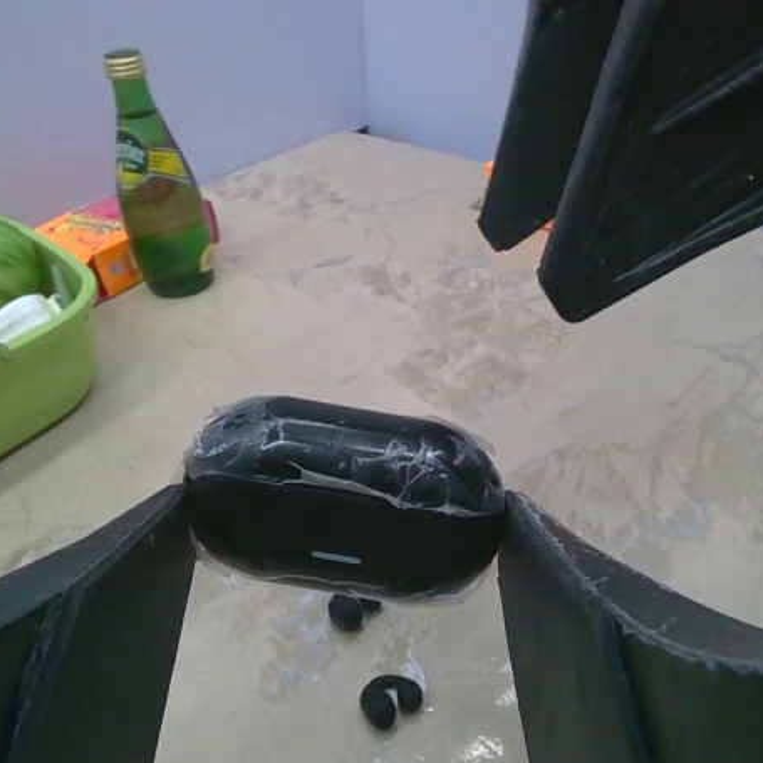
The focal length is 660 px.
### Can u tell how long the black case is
6.3 cm

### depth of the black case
12.5 cm

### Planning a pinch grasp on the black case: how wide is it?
3.7 cm

